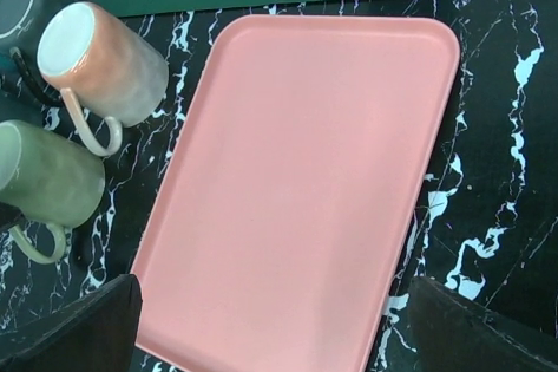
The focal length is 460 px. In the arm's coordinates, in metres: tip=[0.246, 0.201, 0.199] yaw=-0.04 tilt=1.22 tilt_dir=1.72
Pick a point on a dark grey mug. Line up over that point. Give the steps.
Dark grey mug: pixel (26, 4)
Spot straight below the gripper: (404, 330)
Error right in the image ≈ -0.311 m
Error up in the image ≈ 0.316 m
Image right, in the arm's axes = (cos(yaw), sin(yaw)) = (cos(-0.04), sin(-0.04)) = (0.999, -0.040)
Image up, in the arm's axes = (-sin(yaw), cos(yaw)) = (0.040, 0.999)
Move = error right · image right + error up · image up = -0.311 · (0.999, -0.040) + 0.316 · (0.040, 0.999) = (-0.298, 0.328) m
Target = tip + move = (0.246, 0.201) + (-0.298, 0.328) = (-0.052, 0.529) m
Distance to move = √((-0.298)² + 0.328²) = 0.443 m
Lined up before the move (within 0.02 m)? 0.443 ≥ 0.02, so no
